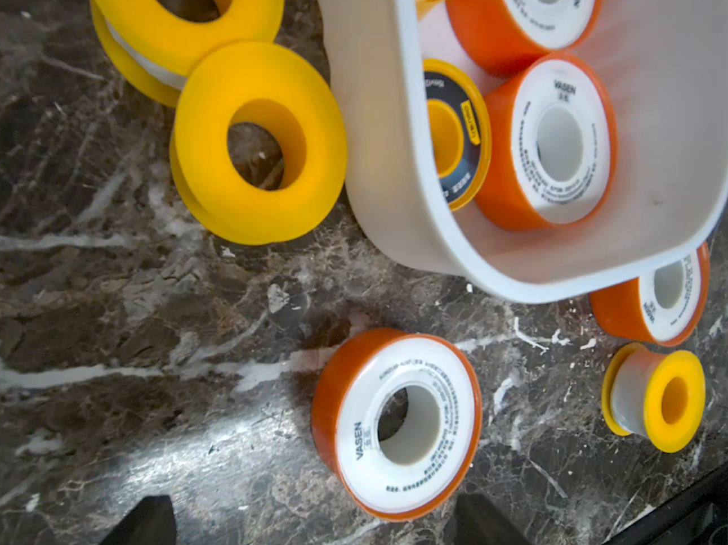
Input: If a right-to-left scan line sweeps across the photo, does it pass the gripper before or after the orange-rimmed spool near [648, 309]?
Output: after
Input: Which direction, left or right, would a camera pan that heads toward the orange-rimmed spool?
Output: right
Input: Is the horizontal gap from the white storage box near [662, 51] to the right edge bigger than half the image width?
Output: no
